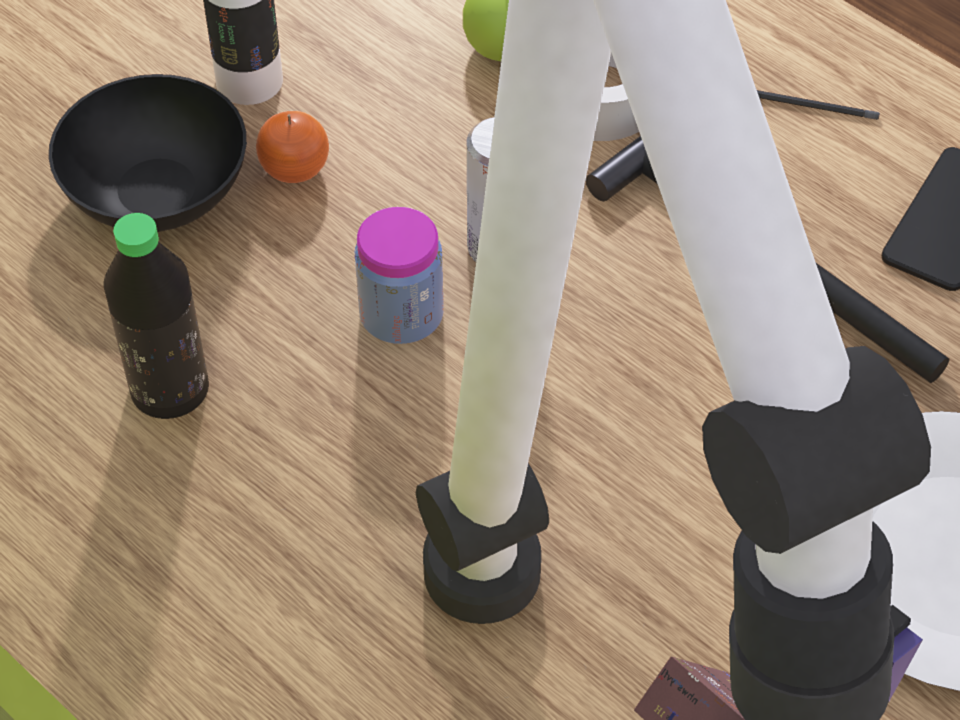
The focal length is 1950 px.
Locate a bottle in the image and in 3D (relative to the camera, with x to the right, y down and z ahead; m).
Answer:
(155, 322), at (-0.237, -0.027, 1.424)

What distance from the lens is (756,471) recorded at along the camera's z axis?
79.9cm

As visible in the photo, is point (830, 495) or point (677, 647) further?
point (677, 647)

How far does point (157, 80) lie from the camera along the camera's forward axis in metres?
1.666

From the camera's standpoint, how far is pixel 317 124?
164.3cm

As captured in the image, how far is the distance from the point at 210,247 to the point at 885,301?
1.835 ft

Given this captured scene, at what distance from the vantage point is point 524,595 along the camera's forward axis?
140.1 centimetres

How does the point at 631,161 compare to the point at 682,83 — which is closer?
the point at 682,83

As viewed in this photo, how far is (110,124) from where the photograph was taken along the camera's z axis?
1672mm

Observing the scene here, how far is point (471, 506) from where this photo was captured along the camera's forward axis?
4.292 feet

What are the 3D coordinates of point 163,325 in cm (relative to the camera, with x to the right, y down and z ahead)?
(-23.2, -2.5, 143.0)

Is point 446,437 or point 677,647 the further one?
point 446,437

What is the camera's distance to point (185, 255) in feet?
5.314

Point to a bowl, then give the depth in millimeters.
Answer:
(148, 150), 1682 millimeters

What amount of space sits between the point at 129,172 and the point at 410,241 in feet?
1.010

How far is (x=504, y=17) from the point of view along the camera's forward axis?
5.576 ft

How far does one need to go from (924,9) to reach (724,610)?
63.84 inches

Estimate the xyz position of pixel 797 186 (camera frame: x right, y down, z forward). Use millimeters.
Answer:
(272, -148, 1665)

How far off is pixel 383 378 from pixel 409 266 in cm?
10.6
